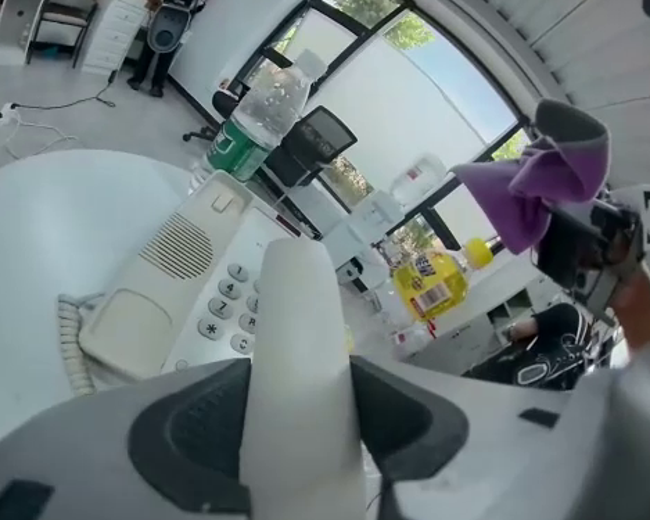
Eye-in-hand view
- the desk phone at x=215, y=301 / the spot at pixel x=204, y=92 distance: 293.6 cm
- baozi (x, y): Not visible
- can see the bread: No
